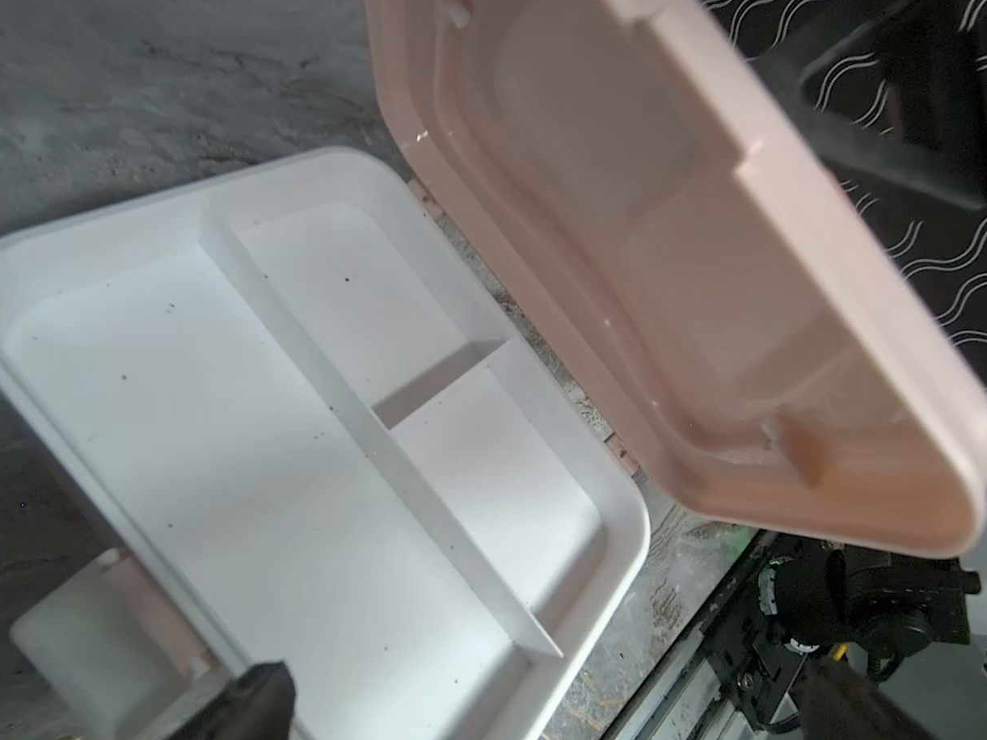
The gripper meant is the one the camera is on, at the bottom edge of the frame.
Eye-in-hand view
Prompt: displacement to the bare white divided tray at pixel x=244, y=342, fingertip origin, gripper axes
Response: 11.5 cm left, 1.2 cm up, 12.6 cm forward.

